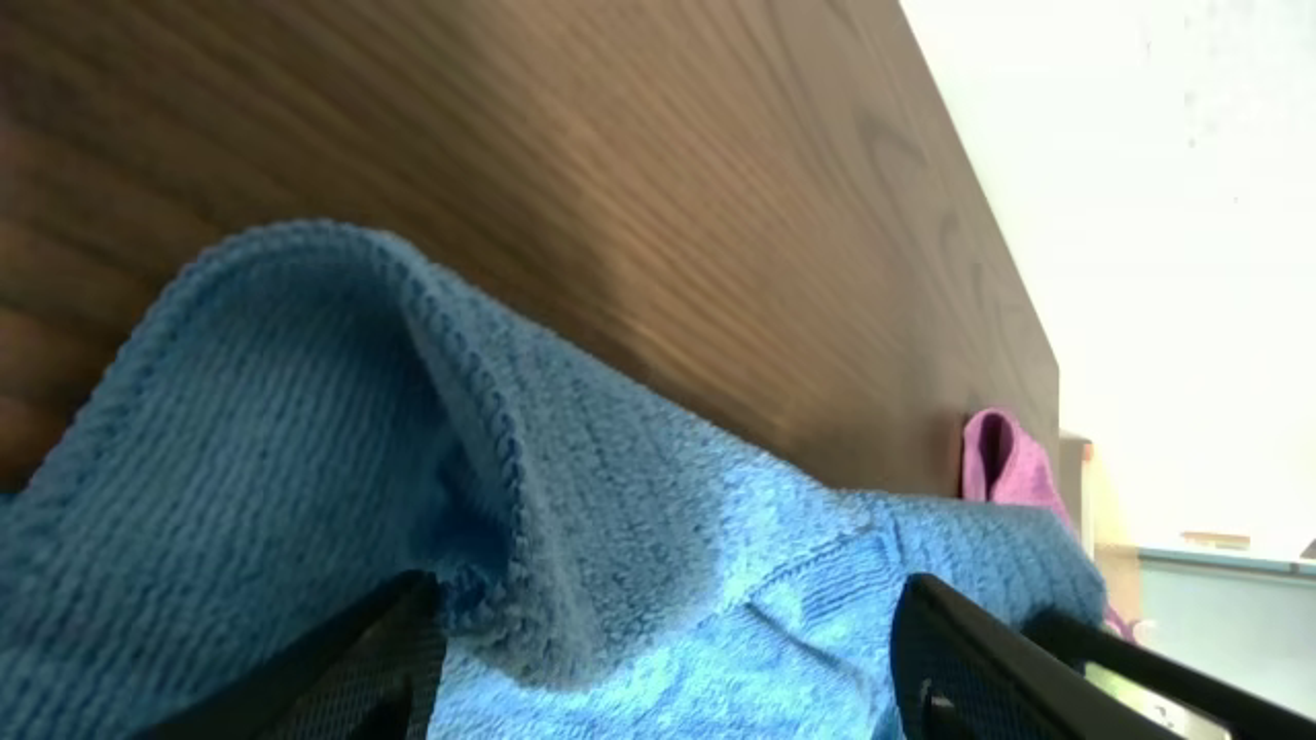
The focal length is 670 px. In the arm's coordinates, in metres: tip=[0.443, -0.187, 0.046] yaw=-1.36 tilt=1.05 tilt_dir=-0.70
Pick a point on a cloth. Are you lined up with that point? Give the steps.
Cloth: at (344, 430)
Going straight down, the gripper lands at: (582, 593)
Gap right in the picture ≈ -0.029 m
Gap up in the picture ≈ 0.025 m
Picture right, in the arm's axes = (cos(yaw), sin(yaw)) = (cos(-1.36), sin(-1.36)) = (0.209, -0.978)
Picture up, in the arm's axes = (-sin(yaw), cos(yaw)) = (0.978, 0.209)
Move = gap right × picture right + gap up × picture up = -0.029 × (0.209, -0.978) + 0.025 × (0.978, 0.209) = (0.018, 0.034) m
Goal = tip + move = (0.443, -0.187) + (0.018, 0.034) = (0.461, -0.153) m
Distance to move = √(0.018² + 0.034²) = 0.038 m
Lined up (within 0.02 m)? 0.038 ≥ 0.02, so no
